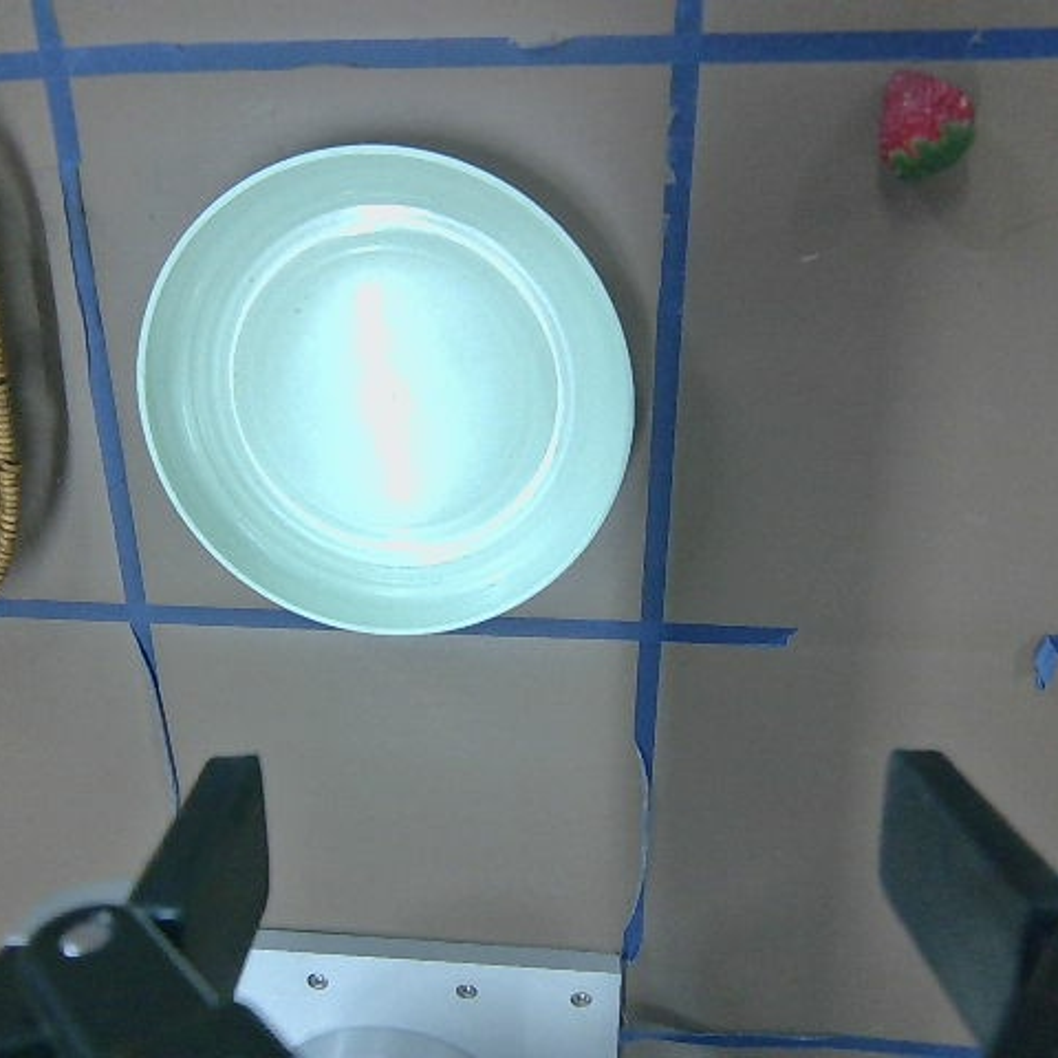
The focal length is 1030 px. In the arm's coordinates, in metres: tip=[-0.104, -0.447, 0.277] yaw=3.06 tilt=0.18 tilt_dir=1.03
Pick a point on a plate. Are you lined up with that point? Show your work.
Plate: pixel (384, 373)
Going straight down, the gripper lands at: (595, 382)
Gap right in the picture: about -0.084 m
Gap up in the picture: about 0.002 m
Picture right, in the arm's axes = (cos(yaw), sin(yaw)) = (cos(3.06), sin(3.06)) = (-0.997, 0.082)
Picture up, in the arm's axes = (-sin(yaw), cos(yaw)) = (-0.082, -0.997)
Move = gap right * picture right + gap up * picture up = -0.084 * (-0.997, 0.082) + 0.002 * (-0.082, -0.997) = (0.084, -0.009) m
New position = tip + move = (-0.104, -0.447) + (0.084, -0.009) = (-0.020, -0.456) m
Length of the move = sqrt(0.084^2 + (-0.009)^2) = 0.084 m
Lined up (within 0.02 m)? 0.084 >= 0.02, so no
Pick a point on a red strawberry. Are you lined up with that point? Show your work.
Red strawberry: pixel (929, 115)
Going straight down, the gripper lands at: (595, 382)
Gap right in the picture: about 0.111 m
Gap up in the picture: about 0.094 m
Picture right, in the arm's axes = (cos(yaw), sin(yaw)) = (cos(3.06), sin(3.06)) = (-0.997, 0.082)
Picture up, in the arm's axes = (-sin(yaw), cos(yaw)) = (-0.082, -0.997)
Move = gap right * picture right + gap up * picture up = 0.111 * (-0.997, 0.082) + 0.094 * (-0.082, -0.997) = (-0.118, -0.085) m
New position = tip + move = (-0.104, -0.447) + (-0.118, -0.085) = (-0.222, -0.532) m
Length of the move = sqrt((-0.118)^2 + (-0.085)^2) = 0.145 m
Lined up (within 0.02 m)? 0.145 >= 0.02, so no
